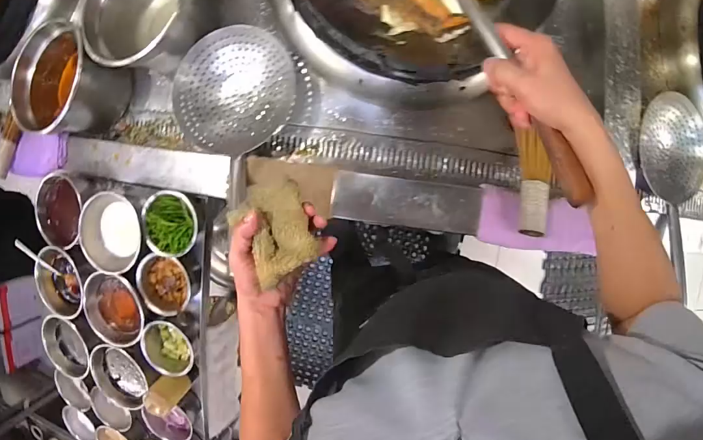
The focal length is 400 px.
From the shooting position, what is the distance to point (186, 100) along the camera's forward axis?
0.685m

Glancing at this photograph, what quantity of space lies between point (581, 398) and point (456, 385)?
9.2cm

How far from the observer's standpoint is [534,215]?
59.7 cm

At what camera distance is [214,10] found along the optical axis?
709 millimetres

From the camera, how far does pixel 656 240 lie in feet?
1.084

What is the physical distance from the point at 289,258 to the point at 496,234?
0.374m

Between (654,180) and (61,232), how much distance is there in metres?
1.298

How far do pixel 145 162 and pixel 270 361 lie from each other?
1.526ft

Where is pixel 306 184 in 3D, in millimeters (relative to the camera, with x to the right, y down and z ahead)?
(-77, -60, 670)

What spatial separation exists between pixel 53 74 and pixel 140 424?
2.586 ft

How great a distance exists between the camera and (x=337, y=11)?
52.6 centimetres

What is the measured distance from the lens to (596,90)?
655mm

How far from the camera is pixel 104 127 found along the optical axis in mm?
738

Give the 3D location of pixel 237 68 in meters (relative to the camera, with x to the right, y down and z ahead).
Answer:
(-0.218, -0.283, 0.695)

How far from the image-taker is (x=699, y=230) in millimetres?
644

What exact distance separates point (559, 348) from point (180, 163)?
0.669 metres

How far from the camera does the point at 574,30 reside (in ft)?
2.185

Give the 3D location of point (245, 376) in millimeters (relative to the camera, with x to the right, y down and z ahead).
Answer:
(-134, 200, 467)
